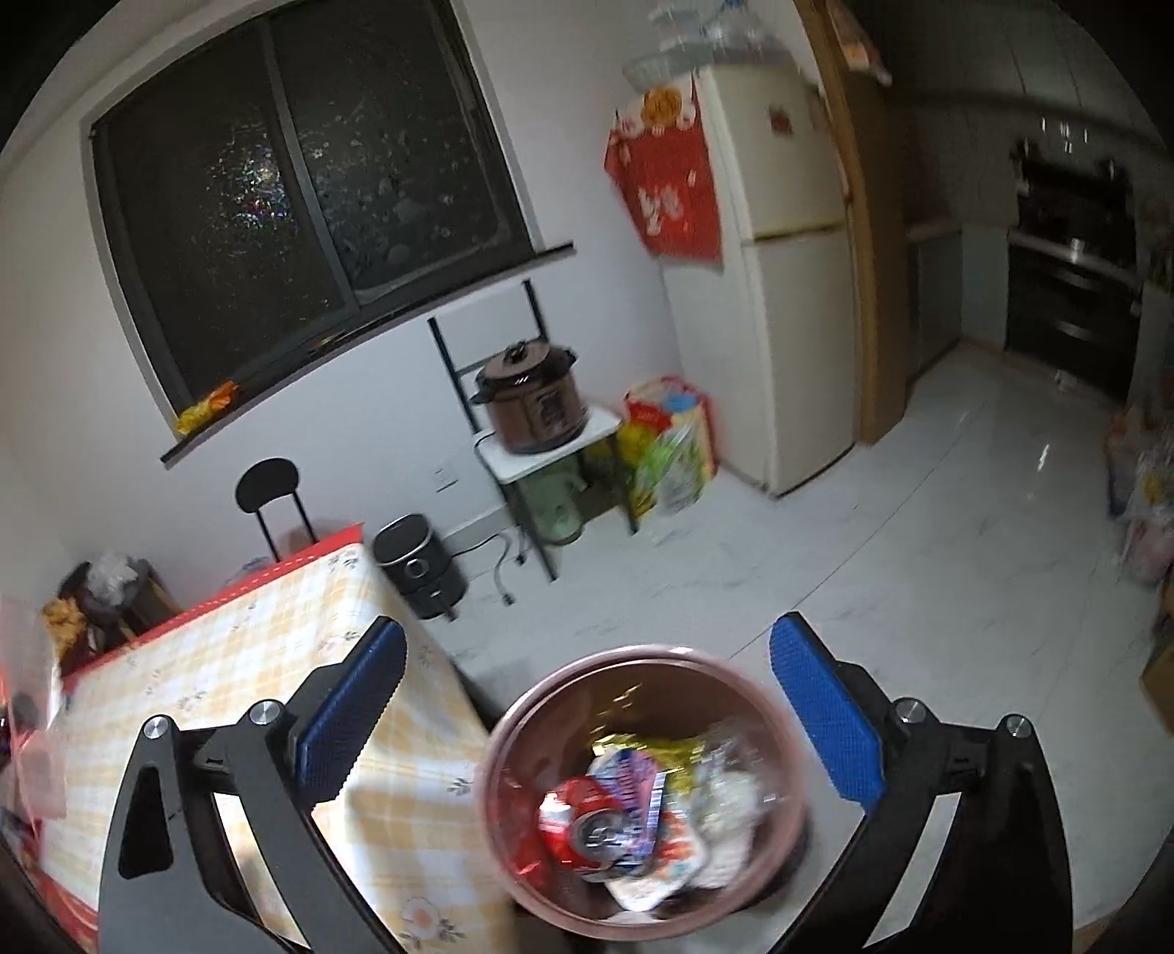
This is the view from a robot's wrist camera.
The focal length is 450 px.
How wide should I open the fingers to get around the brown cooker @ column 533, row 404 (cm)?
~26.6 cm.

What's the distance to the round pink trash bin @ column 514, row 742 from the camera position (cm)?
~34.8 cm.

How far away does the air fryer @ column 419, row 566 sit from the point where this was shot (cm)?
~137.8 cm.

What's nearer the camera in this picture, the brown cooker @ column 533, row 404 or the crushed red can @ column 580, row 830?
The crushed red can.

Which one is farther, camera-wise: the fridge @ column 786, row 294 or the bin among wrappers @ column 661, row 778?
The fridge.

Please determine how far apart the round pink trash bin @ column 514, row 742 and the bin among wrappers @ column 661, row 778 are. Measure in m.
~0.131 m.

